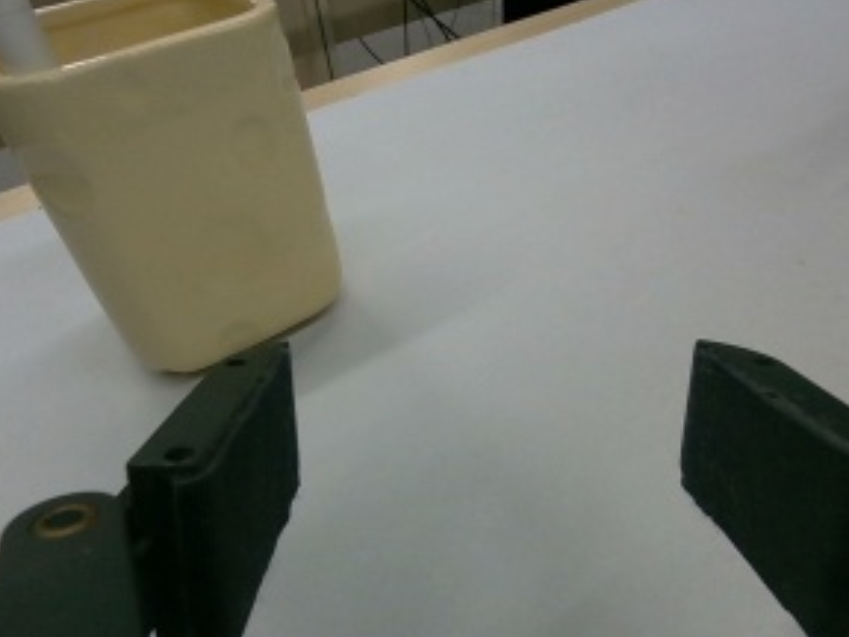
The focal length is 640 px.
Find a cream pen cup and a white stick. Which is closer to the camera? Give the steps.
Cream pen cup: pixel (154, 131), depth ~ 17.5 cm
White stick: pixel (4, 16), depth ~ 15.2 cm
Depths: 15.2 < 17.5
Closer to the camera: white stick
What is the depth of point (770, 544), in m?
0.081
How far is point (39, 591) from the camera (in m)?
0.056
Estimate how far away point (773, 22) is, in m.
0.450
